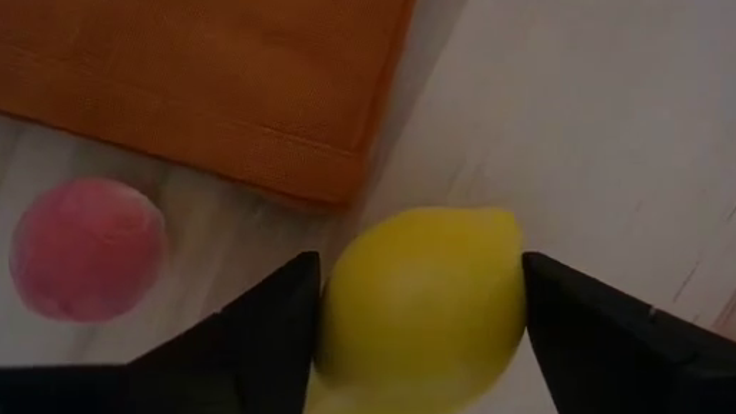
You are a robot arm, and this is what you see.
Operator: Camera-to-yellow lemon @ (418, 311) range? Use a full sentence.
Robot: Seen from the camera, the yellow lemon @ (418, 311) lies at a depth of 0.082 m.
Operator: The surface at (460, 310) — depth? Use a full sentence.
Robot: In this image, the depth of the surface at (460, 310) is roughly 0.083 m.
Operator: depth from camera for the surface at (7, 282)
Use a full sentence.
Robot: The depth of the surface at (7, 282) is 0.119 m.
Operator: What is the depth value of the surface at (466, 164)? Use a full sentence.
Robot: Seen from the camera, the surface at (466, 164) lies at a depth of 0.120 m.
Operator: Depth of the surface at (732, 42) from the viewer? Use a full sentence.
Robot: Relative to the camera, the surface at (732, 42) sits at a depth of 0.120 m.
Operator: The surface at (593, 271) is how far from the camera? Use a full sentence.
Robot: The camera sees the surface at (593, 271) at a depth of 0.127 m.
